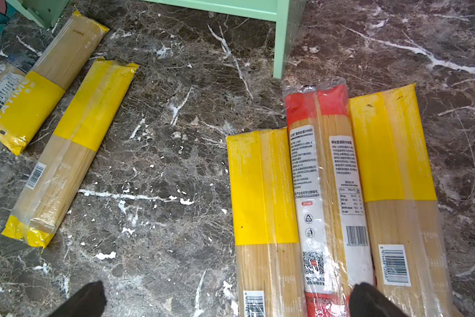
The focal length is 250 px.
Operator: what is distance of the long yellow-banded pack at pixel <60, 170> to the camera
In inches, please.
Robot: 14.9 inches.
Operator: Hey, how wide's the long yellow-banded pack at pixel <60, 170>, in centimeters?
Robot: 7.8 centimeters.
